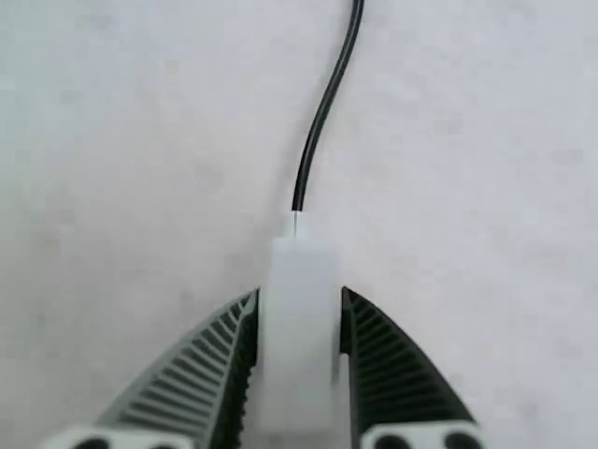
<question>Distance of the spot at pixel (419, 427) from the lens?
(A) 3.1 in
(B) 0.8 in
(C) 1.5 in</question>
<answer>(A) 3.1 in</answer>
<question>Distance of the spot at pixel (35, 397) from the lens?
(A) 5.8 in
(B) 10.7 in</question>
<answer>(A) 5.8 in</answer>
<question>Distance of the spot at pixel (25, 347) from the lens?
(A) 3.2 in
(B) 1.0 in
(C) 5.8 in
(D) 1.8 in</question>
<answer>(C) 5.8 in</answer>
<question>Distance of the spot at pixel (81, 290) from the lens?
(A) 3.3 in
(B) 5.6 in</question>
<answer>(B) 5.6 in</answer>
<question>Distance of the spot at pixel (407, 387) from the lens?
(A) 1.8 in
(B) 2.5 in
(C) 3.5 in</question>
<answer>(C) 3.5 in</answer>
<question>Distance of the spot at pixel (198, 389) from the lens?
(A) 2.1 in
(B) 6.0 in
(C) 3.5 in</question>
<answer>(C) 3.5 in</answer>
